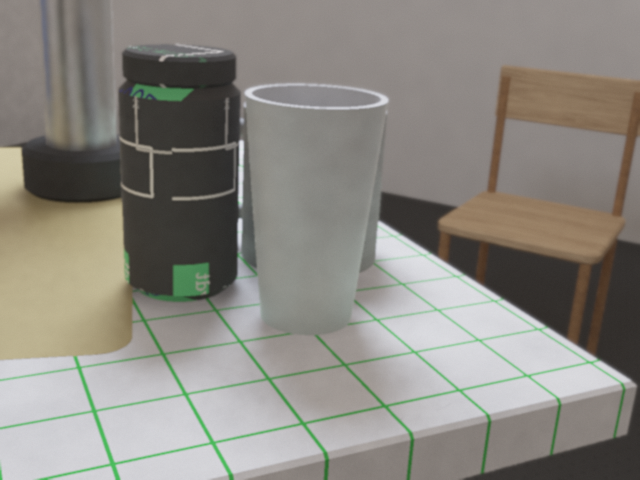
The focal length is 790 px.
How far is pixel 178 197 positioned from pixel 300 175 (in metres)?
0.073

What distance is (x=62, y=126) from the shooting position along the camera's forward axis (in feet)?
1.848

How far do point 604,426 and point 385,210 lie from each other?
342.7 cm

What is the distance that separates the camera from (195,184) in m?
0.392

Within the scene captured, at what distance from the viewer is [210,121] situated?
38.5 centimetres

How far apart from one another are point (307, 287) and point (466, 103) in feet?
11.460

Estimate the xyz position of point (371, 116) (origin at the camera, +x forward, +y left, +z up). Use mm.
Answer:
(353, -23, 56)

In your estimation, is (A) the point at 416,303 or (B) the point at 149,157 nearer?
(B) the point at 149,157

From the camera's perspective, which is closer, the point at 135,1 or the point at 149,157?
the point at 149,157

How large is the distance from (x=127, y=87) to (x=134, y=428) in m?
0.171

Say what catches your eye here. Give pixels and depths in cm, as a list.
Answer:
- cup (311, 199): 35.8 cm

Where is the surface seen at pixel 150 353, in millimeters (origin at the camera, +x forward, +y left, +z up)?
(363, 78, -52)

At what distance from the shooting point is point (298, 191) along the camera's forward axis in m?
0.357

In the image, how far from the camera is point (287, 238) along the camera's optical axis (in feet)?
1.210

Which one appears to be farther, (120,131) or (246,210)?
(246,210)

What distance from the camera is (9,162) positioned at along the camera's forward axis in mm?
663

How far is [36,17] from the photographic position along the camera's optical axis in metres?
4.571

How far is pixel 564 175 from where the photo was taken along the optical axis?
11.785ft
